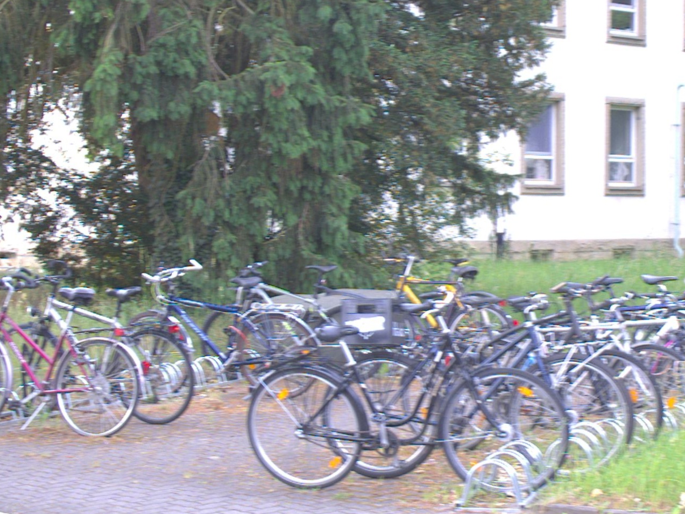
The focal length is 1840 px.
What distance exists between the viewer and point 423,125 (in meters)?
23.7

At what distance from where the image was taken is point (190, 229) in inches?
786

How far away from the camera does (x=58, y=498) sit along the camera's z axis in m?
10.6

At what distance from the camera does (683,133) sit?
43709 millimetres

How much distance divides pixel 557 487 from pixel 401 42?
1352cm

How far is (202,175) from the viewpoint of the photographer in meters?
20.1

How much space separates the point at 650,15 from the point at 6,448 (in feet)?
107

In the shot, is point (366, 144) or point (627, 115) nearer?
point (366, 144)

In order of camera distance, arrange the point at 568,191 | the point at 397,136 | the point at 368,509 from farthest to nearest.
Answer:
the point at 568,191, the point at 397,136, the point at 368,509

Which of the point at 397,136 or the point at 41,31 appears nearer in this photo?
the point at 41,31

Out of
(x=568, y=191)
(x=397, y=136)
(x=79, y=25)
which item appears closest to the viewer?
(x=79, y=25)

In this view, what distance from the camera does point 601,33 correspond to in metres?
41.6

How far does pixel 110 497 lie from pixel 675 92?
113ft

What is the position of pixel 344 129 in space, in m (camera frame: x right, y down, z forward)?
(0.02, -1.31, 19.09)

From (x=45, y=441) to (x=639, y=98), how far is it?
3132cm

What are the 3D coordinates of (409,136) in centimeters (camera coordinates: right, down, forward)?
(82, -145, 2232)

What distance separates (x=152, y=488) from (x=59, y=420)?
2422 millimetres

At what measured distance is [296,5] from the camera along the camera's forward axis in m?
20.7

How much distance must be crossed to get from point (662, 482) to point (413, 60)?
41.4ft

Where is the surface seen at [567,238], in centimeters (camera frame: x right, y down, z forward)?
(500, -41, 4081)

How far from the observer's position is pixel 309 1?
20.3m

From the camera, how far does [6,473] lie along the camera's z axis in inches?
454
